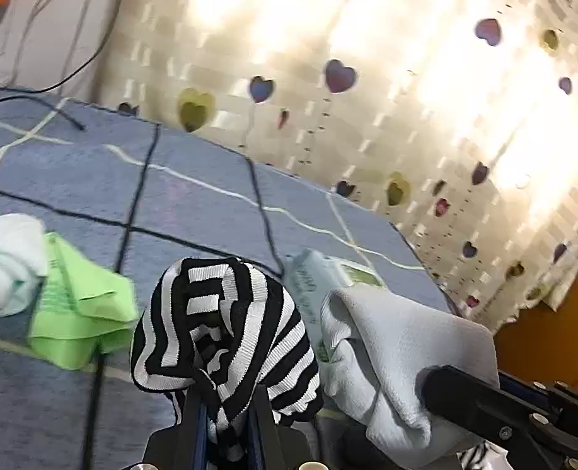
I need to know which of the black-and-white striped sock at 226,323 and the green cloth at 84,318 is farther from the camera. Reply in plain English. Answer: Ranking the black-and-white striped sock at 226,323 and the green cloth at 84,318 by depth, the farther comes out as the green cloth.
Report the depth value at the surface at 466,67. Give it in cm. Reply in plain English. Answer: The depth of the surface at 466,67 is 60.2 cm.
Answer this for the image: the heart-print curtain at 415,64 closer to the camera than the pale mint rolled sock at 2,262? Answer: Nope
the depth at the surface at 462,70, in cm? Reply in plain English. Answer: The distance between the lens and the surface at 462,70 is 60.6 cm.
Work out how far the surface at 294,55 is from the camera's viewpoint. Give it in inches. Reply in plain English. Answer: In this image, the depth of the surface at 294,55 is roughly 22.2 in.
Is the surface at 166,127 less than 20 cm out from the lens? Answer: Nope
